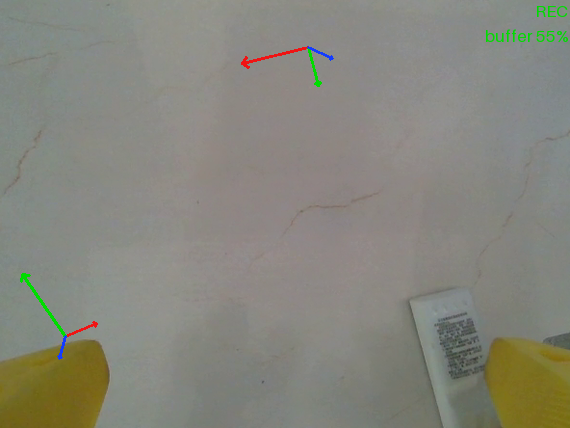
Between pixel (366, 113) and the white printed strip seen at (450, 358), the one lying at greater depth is pixel (366, 113).
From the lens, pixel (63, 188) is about 28.2 cm away.
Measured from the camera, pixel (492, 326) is 30.0 cm away.
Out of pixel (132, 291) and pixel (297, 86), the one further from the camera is pixel (297, 86).
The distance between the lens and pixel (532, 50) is 38.6 cm.
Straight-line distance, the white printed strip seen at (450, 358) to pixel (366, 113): 21.0 cm.
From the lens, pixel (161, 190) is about 29.2 cm away.
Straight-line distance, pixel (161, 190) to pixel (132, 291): 7.8 cm.
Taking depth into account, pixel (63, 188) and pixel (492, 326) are 35.1 cm apart.
